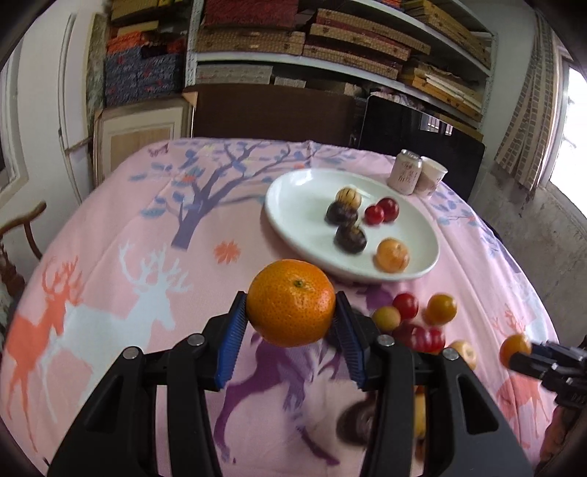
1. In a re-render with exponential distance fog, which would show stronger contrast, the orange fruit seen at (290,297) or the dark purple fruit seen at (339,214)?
the orange fruit
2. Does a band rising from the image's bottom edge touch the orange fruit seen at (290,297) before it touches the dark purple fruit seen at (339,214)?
yes
